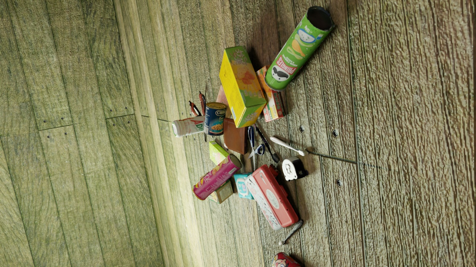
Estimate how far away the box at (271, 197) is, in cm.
108.8
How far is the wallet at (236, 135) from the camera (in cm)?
123.0
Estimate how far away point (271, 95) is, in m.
0.99
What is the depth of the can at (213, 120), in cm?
125.5
